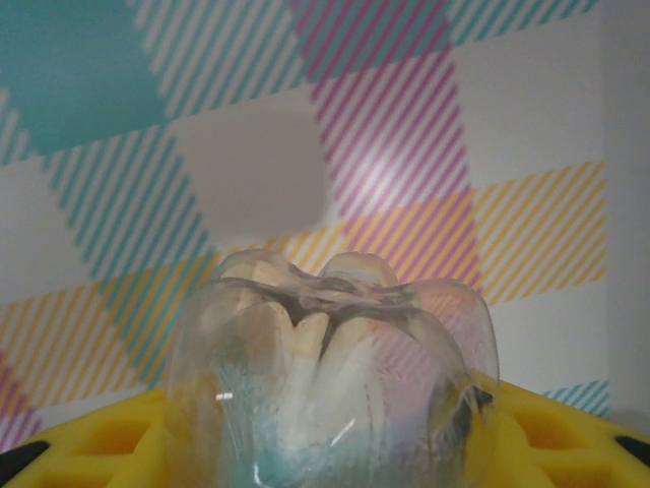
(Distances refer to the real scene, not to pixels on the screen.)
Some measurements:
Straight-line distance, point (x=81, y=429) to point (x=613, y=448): eight centimetres.
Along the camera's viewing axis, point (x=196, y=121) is twenty-four centimetres out.
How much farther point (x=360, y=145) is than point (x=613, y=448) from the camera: nineteen centimetres.
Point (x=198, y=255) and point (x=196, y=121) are nine centimetres apart.
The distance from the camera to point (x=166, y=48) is twenty-three centimetres.
